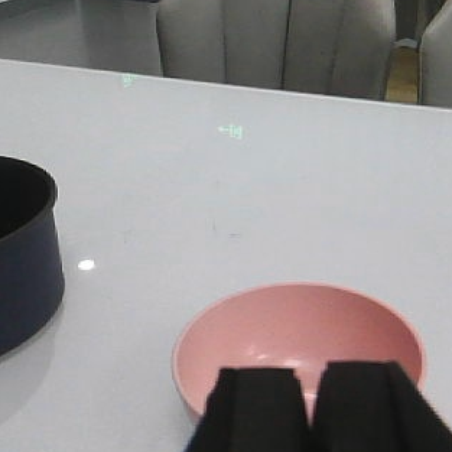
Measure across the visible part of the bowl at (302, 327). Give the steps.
True size ≈ 13.5 cm
Edge pixels: (173, 353), (421, 344)
Size in the image = sqrt((421 - 173)^2 + (353 - 344)^2) = 248 px
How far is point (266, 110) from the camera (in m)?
0.90
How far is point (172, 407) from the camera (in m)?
0.43
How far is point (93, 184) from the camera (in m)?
0.70
